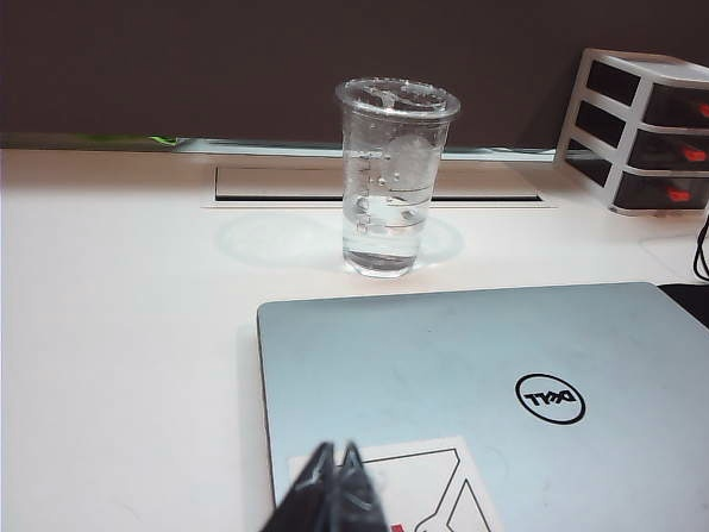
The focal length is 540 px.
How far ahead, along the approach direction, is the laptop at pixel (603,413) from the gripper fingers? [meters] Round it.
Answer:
0.17 meters
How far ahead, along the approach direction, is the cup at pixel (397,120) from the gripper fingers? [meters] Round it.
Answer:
0.31 meters
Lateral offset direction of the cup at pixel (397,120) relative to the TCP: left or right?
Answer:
Right
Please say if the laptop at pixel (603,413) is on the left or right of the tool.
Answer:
Right
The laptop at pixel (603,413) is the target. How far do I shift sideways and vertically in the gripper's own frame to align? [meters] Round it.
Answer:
Right: 0.13 meters, then down: 0.16 meters
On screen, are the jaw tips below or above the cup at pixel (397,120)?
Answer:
Below
